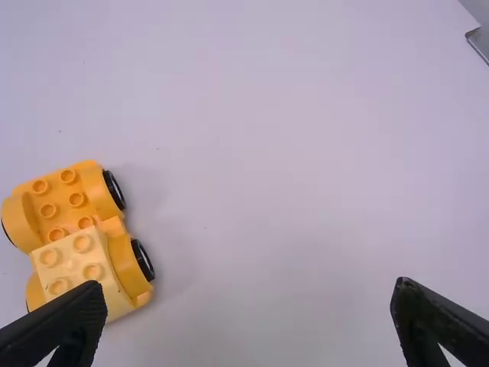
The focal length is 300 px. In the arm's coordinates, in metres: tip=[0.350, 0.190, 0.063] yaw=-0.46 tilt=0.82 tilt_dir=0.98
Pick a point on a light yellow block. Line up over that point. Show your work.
Light yellow block: at (73, 260)
Where the gripper would land: (226, 297)
Error right in the image ≈ -0.079 m
Error up in the image ≈ 0.018 m
Image right, in the arm's axes = (cos(yaw), sin(yaw)) = (cos(-0.46), sin(-0.46)) = (0.896, -0.444)
Image up, in the arm's axes = (-sin(yaw), cos(yaw)) = (0.444, 0.896)
Move = error right · image right + error up · image up = -0.079 · (0.896, -0.444) + 0.018 · (0.444, 0.896) = (-0.063, 0.051) m
New position = tip + move = (0.350, 0.190) + (-0.063, 0.051) = (0.287, 0.241) m
Length of the move = √((-0.063)² + 0.051²) = 0.081 m
Lined up to begin with (within 0.02 m)? 0.081 ≥ 0.02, so no
